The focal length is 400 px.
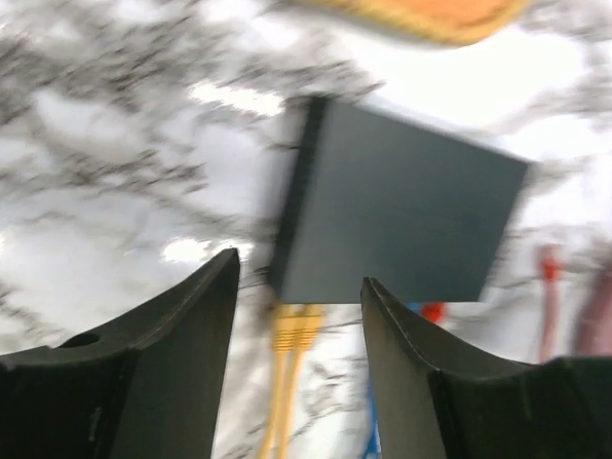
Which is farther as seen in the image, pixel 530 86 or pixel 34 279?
pixel 530 86

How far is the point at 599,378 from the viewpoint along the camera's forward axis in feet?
0.103

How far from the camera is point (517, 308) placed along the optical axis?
34.8 centimetres

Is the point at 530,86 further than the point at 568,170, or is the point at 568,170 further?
the point at 568,170

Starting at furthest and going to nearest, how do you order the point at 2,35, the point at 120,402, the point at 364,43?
the point at 364,43
the point at 2,35
the point at 120,402

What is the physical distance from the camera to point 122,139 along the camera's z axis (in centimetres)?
16.2

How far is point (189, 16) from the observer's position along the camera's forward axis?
6.27 inches

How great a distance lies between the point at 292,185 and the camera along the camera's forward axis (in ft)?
0.651

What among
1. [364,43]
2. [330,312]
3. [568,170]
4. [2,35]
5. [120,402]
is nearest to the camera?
[120,402]

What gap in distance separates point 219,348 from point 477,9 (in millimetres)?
196

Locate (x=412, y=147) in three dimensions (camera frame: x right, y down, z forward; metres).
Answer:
(0.053, -0.041, 0.200)

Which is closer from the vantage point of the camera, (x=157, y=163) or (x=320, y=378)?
(x=157, y=163)

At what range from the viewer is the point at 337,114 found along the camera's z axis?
6.87 inches

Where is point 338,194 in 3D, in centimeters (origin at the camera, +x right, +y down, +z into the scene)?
(1.5, -1.6, 18.8)

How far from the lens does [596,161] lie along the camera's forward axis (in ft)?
1.082

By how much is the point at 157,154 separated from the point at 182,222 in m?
0.032

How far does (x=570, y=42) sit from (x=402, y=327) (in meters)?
0.277

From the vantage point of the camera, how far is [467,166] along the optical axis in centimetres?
22.3

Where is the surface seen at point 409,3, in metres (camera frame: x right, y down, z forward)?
(0.045, -0.099, 0.176)

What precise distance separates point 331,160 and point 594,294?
1.253 ft

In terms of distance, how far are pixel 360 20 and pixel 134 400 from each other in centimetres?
18.8

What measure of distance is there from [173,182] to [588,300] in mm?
436

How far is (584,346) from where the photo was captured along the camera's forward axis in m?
0.421
